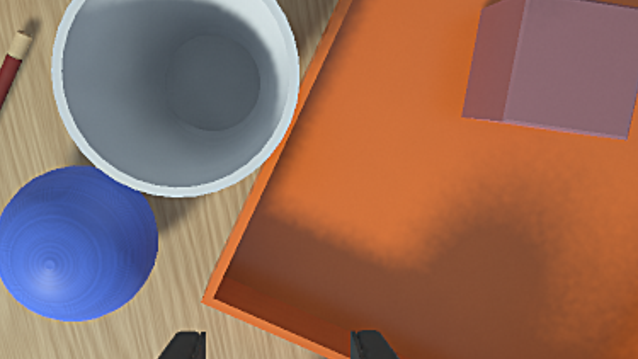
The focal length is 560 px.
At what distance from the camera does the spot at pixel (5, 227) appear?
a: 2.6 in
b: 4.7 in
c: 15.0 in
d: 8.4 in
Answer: d
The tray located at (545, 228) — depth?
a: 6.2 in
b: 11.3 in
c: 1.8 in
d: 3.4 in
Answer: b
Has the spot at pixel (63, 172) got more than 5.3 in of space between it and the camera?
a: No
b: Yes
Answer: b
